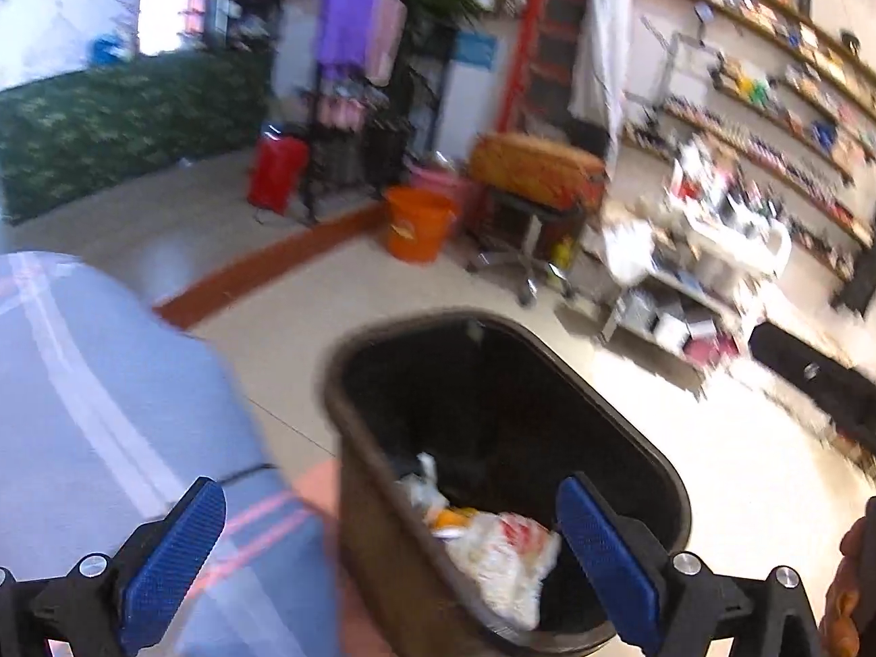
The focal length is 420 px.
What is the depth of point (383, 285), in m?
1.569
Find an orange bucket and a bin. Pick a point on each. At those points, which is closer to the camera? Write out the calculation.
Orange bucket: pixel (421, 217), depth ≈ 160.5 cm
Bin: pixel (462, 387), depth ≈ 43.6 cm
Comparison: 43.6 < 160.5
Closer: bin
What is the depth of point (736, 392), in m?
1.447
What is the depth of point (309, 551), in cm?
18.6
